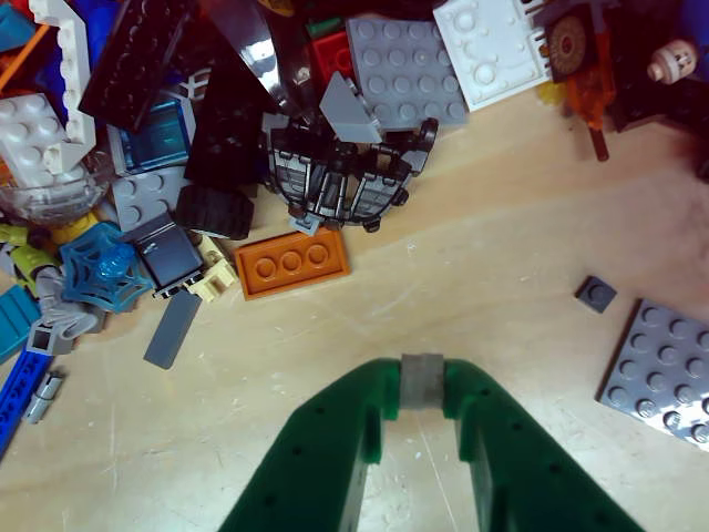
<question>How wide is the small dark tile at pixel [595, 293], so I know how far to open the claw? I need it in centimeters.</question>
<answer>1.1 cm</answer>
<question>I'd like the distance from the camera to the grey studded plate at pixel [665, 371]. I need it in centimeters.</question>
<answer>13.5 cm</answer>
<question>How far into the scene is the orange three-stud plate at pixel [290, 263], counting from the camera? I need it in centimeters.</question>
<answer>14.5 cm</answer>
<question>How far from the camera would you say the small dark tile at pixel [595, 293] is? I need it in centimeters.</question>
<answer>13.9 cm</answer>
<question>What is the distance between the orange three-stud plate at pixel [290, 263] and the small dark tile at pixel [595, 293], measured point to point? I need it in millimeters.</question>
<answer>112 mm</answer>
